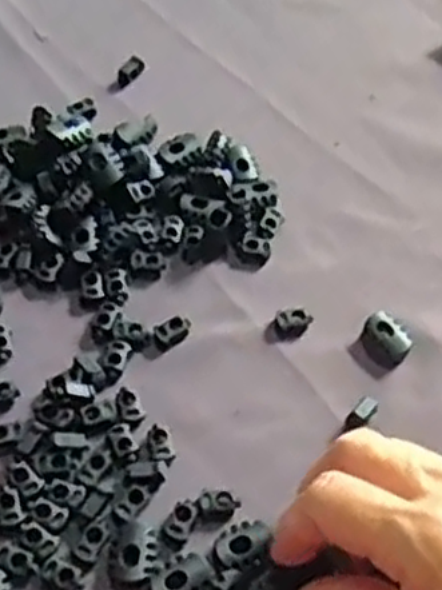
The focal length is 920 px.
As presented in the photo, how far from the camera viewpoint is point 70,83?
46.9cm

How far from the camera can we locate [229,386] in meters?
0.38

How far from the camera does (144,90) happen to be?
1.528 ft

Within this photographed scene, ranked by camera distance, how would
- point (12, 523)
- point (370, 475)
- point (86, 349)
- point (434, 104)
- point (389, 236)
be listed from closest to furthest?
point (370, 475) < point (12, 523) < point (86, 349) < point (389, 236) < point (434, 104)

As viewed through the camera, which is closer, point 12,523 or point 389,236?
point 12,523

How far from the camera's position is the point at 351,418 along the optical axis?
1.204ft

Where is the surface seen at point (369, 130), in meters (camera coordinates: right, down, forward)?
(0.075, -0.083, 0.461)

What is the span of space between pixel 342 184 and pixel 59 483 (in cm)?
19.5

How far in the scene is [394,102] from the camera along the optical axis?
474 mm

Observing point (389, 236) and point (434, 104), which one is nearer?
point (389, 236)

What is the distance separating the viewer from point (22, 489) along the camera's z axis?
1.132 ft

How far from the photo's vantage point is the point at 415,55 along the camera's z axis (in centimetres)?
49.9

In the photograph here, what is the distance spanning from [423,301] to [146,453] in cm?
14.3

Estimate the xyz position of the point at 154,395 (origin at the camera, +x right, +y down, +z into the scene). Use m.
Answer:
(-0.027, 0.040, 0.371)

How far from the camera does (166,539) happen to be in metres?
0.34

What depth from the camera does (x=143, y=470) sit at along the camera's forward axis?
1.151 feet

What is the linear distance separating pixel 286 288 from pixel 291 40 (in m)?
0.17

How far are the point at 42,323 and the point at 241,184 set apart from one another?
11.2 cm

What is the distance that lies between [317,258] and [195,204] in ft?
0.20

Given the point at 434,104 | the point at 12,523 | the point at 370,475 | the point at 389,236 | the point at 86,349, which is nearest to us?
the point at 370,475

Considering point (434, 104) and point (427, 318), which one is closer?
point (427, 318)

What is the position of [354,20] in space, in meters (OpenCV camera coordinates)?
(0.074, -0.153, 0.509)

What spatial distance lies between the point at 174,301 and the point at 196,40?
17.1 centimetres
